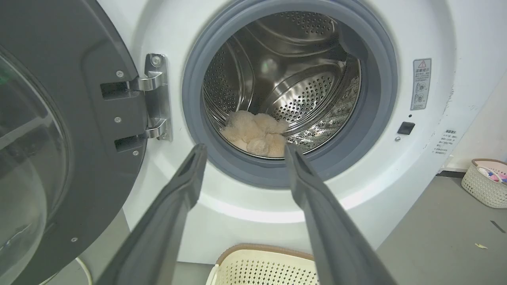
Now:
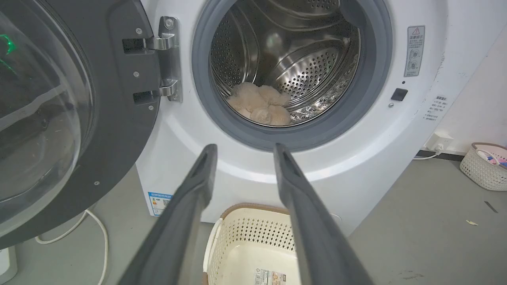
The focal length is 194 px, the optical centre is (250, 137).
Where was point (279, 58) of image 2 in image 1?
[275, 84]
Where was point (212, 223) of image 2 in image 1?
[207, 266]
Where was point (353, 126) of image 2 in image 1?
[358, 161]
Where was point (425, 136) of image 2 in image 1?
[435, 170]
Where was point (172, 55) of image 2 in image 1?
[160, 93]
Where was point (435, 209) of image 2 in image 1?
[442, 233]
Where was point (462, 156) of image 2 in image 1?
[463, 173]
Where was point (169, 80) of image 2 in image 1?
[157, 119]
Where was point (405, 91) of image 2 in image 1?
[412, 124]
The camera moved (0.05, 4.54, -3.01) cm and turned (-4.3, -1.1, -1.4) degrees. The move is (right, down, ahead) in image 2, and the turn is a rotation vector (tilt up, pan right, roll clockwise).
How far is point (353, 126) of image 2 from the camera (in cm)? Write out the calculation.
In image 1: (358, 161)
Lens distortion: small
With the camera's turn undone = (358, 161) rotated by (4.3, 1.1, 1.4) degrees = (362, 149)
Shift in y = 149 - 126 = 23 px
Pixels from centre = 149 - 137 = 12 px
Depth = (focal length · move down - pixels from centre · move ahead) / shift = (194 · 4.54 - 12 · (-3.01)) / 23 = (880.76 - (-36.12)) / 23 = 916.88 / 23 = 39.9 cm
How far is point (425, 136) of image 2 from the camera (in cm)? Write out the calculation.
In image 1: (435, 170)
Lens distortion: too large to triangulate
Depth by eye ≈ 37.0 cm
